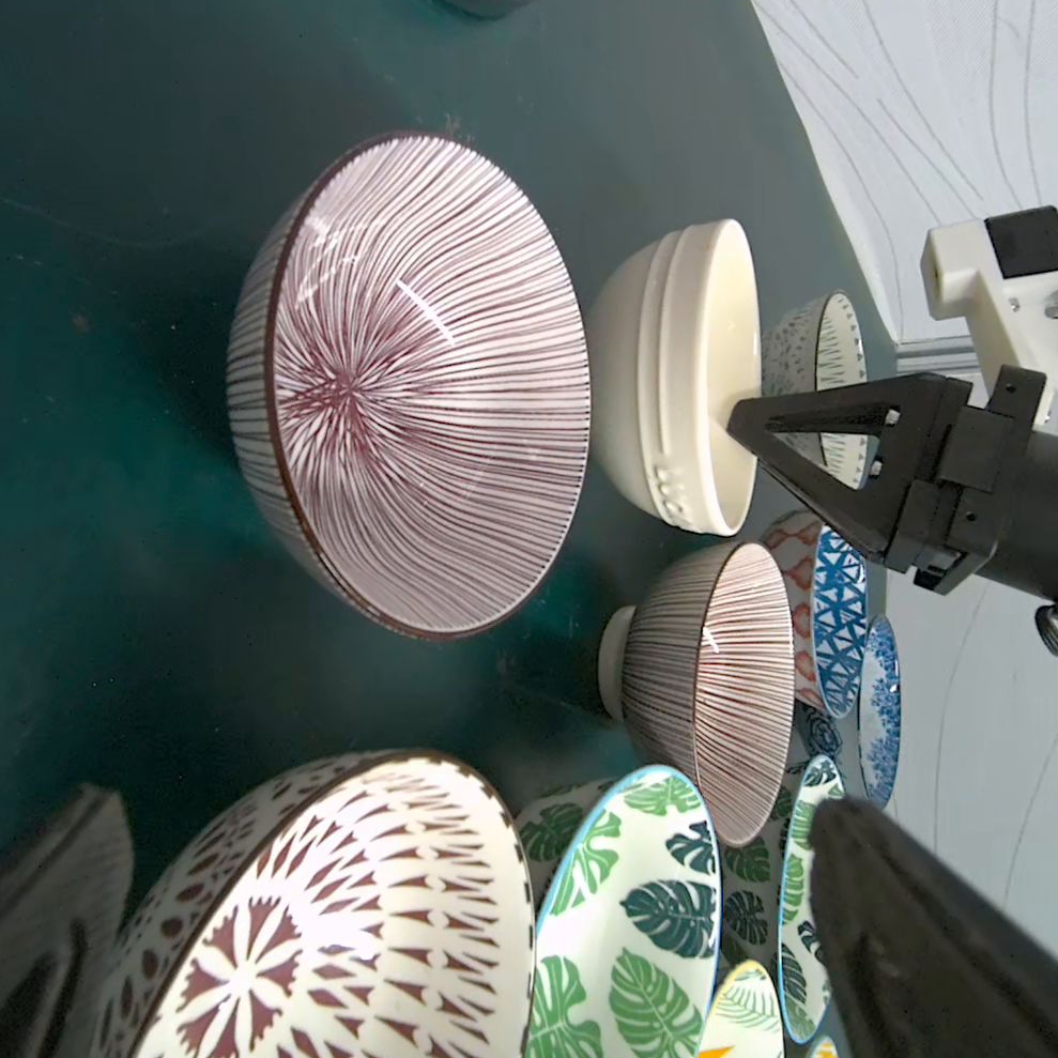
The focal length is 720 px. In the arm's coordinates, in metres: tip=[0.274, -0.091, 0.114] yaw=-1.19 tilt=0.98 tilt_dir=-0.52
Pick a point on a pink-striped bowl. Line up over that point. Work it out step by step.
Pink-striped bowl: at (411, 393)
Where the gripper would land: (124, 699)
Gap right in the picture: about 0.075 m
Gap up in the picture: about 0.070 m
Picture right, in the arm's axes = (cos(yaw), sin(yaw)) = (cos(-1.19), sin(-1.19)) = (0.372, -0.928)
Picture up, in the arm's axes = (-sin(yaw), cos(yaw)) = (0.928, 0.372)
Move = gap right * picture right + gap up * picture up = 0.075 * (0.372, -0.928) + 0.070 * (0.928, 0.372) = (0.093, -0.044) m
Goal = tip + move = (0.274, -0.091) + (0.093, -0.044) = (0.367, -0.135) m
Distance to move = sqrt(0.093^2 + (-0.044)^2) = 0.103 m
Lined up before moving (within 0.02 m)? 0.103 >= 0.02, so no
